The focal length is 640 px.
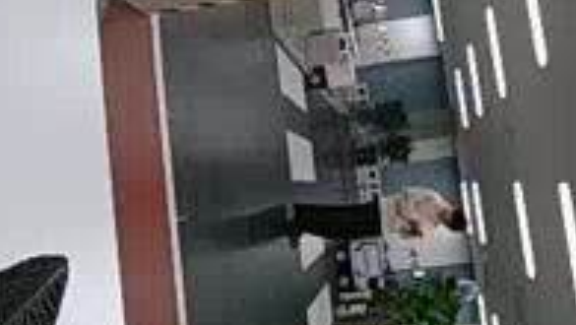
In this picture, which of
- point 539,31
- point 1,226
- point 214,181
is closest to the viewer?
point 1,226

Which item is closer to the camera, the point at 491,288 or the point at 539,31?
the point at 539,31

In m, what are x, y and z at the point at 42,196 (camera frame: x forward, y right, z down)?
(0.515, -0.192, 0.026)

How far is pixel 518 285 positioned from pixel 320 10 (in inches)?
176.05

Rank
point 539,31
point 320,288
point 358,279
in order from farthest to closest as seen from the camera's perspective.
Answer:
point 358,279
point 320,288
point 539,31

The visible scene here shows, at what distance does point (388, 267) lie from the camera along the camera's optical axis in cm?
930.1

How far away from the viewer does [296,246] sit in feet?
21.557

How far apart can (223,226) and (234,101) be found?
1073 millimetres

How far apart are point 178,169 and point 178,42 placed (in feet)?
2.447

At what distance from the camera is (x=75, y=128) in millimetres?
576

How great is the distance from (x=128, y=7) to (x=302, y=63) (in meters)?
5.686

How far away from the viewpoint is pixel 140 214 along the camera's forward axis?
287.8 cm

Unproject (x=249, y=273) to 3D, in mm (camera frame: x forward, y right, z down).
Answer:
(4627, -267, 773)

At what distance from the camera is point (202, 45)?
13.544ft

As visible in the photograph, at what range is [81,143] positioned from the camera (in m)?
0.579

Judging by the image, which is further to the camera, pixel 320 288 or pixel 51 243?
pixel 320 288

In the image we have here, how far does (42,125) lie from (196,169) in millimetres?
3231

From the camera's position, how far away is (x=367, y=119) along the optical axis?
9458mm

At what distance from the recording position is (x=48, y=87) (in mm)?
540

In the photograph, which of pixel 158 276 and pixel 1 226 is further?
pixel 158 276

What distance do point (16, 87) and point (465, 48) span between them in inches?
330.33

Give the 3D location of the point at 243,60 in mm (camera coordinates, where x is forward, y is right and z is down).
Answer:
(5271, -363, -846)

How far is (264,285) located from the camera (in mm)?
5048
